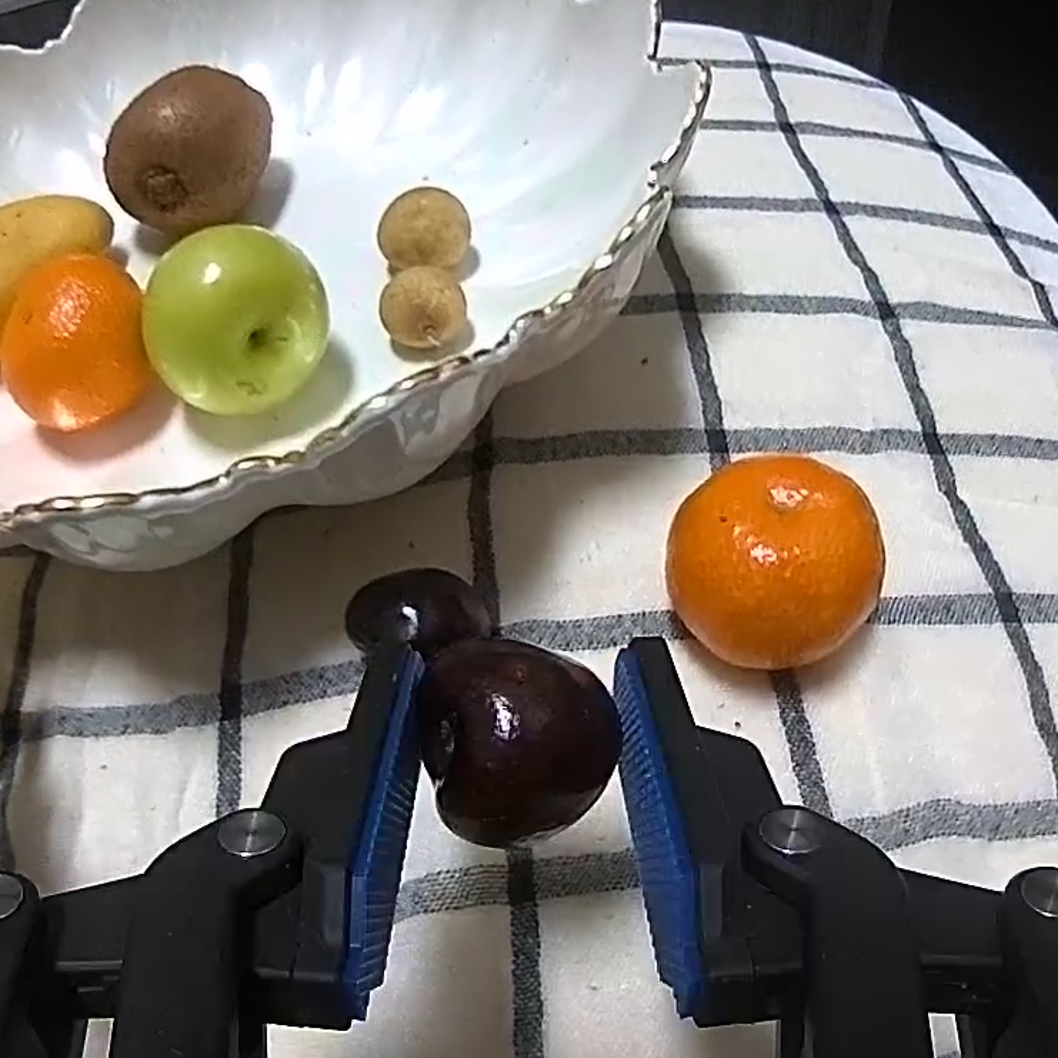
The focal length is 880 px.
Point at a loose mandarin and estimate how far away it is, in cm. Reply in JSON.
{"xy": [776, 560], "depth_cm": 16.3}
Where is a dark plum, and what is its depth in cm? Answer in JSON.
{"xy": [526, 746], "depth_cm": 10.3}
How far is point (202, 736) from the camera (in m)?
0.18
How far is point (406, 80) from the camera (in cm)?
31.6
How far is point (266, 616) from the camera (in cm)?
20.0
